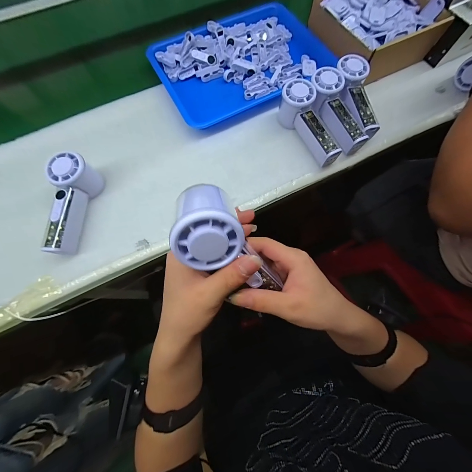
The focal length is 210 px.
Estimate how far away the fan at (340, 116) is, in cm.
37.5
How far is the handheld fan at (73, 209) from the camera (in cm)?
32.6
